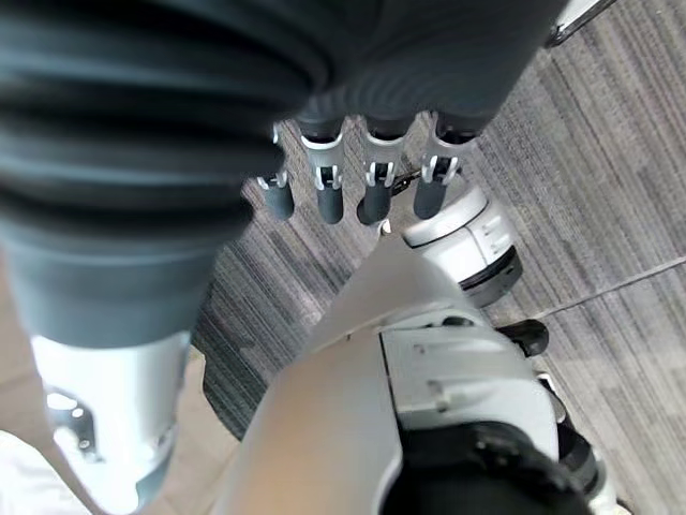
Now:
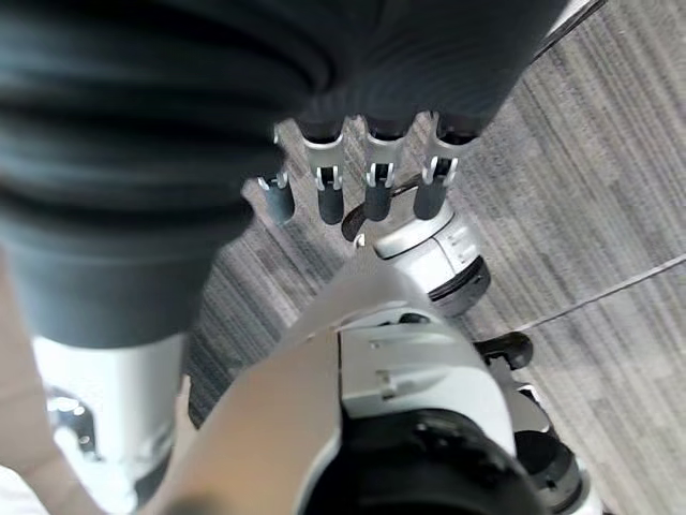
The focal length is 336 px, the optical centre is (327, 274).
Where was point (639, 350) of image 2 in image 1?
[657, 340]
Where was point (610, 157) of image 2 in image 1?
[640, 142]
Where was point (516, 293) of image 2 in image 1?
[534, 280]
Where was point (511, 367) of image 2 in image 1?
[526, 354]
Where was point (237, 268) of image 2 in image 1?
[250, 250]
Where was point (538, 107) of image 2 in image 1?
[568, 89]
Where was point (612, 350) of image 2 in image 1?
[629, 339]
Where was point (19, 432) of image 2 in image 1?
[42, 408]
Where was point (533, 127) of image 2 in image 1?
[561, 109]
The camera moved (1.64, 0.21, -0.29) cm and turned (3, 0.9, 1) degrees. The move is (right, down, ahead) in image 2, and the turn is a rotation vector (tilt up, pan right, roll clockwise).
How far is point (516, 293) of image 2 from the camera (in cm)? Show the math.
Match in image 1: (534, 280)
Lens distortion: small
Corrected for the turn = (534, 280) rotated by (-3, -0.9, -1) degrees = (527, 294)
Shift in x = 527 - 516 = 11 px
Pixels from centre = 527 - 327 = 200 px
Depth = (focal length · move right - pixels from centre · move ahead) / shift = (336 · 1.64 - 200 · (-0.29)) / 11 = (551.04 - (-58)) / 11 = 609.04 / 11 = 55.4 cm
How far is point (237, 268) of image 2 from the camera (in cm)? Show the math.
Match in image 1: (250, 250)
Lens distortion: small
Corrected for the turn = (250, 250) rotated by (-3, -0.9, -1) degrees = (244, 269)
Shift in x = 244 - 237 = 7 px, too small to triangulate
Estimated depth ≈ 71.3 cm
